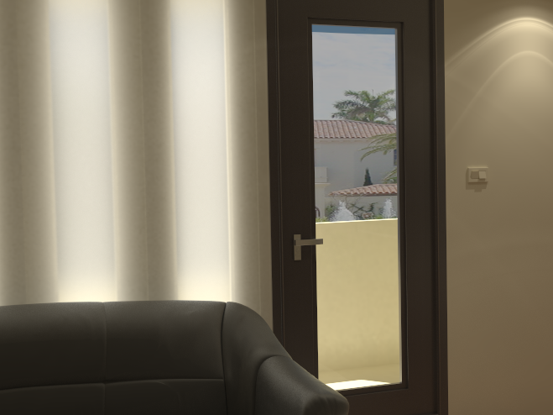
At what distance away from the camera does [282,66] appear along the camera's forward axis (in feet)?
12.2

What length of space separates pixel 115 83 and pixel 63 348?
1220 millimetres

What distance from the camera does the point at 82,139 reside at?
3359 millimetres

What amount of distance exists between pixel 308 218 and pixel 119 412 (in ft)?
4.49

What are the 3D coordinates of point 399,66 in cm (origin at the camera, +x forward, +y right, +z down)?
(396, 65, -74)

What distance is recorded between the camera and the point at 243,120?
362cm

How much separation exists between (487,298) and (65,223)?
2.32 metres

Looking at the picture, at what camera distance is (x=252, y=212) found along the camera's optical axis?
3.65 metres

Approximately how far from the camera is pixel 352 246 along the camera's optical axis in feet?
12.9

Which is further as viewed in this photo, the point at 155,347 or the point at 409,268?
the point at 409,268

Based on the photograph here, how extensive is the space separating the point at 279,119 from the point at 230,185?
1.37ft

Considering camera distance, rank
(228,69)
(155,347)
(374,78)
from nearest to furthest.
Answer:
(155,347) → (228,69) → (374,78)

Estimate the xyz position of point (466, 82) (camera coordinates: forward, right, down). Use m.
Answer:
(4.06, 1.03, -0.68)

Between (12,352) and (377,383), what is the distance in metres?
1.96

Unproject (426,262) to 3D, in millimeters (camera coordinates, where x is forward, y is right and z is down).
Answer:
(4042, 810, 297)

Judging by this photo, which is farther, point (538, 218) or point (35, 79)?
point (538, 218)

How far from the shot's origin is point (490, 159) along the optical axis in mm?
4136

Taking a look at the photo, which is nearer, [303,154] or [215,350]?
[215,350]

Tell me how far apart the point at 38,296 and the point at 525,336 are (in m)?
2.67

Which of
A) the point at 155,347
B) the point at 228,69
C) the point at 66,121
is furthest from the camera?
the point at 228,69

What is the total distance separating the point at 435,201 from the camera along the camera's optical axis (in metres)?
4.02

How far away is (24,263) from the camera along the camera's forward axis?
3289mm

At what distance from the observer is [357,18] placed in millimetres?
3855
